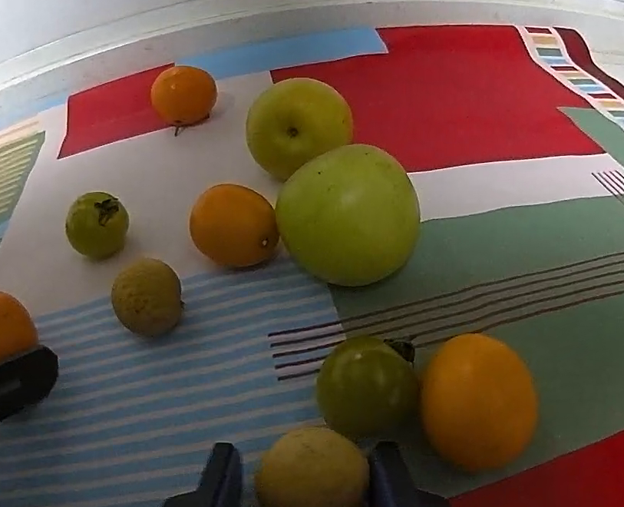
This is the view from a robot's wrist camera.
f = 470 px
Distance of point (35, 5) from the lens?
0.294 meters
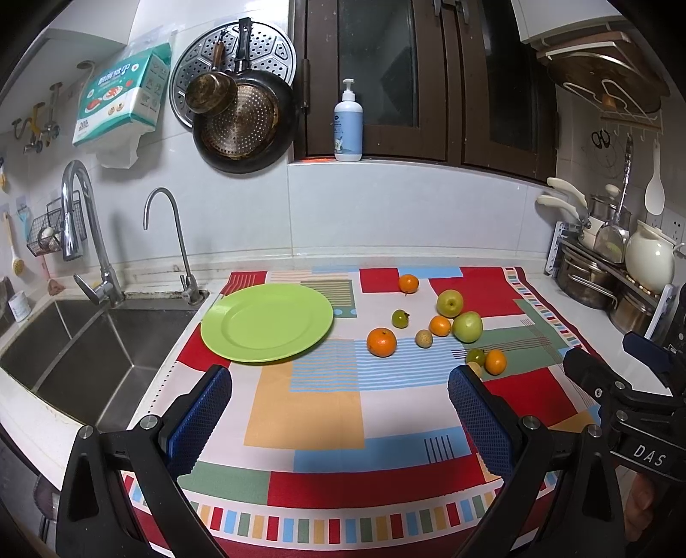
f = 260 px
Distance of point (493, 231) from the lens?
0.582 meters
